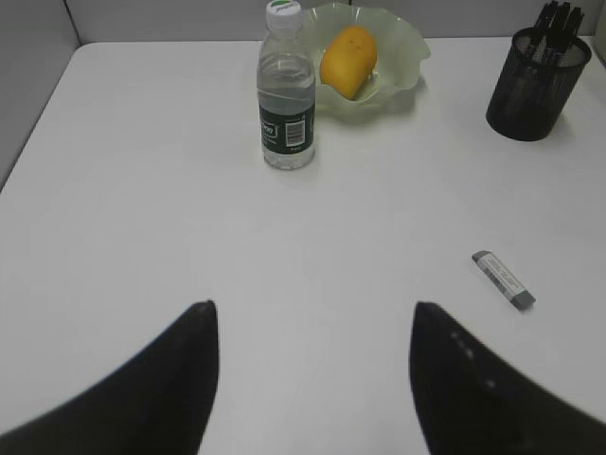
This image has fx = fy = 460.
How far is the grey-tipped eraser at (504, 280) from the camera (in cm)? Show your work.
Actual size ≈ 6.4 cm
Edge pixels: (479, 252), (529, 308)
Size in the image = √((529 − 479)² + (308 − 252)²) = 75 px
Depth = focal length × actual size ÷ size in the image = 460 × 6.4 ÷ 75 = 39.3 cm
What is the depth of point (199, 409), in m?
0.102
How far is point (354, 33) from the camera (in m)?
0.601
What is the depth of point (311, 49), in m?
0.659
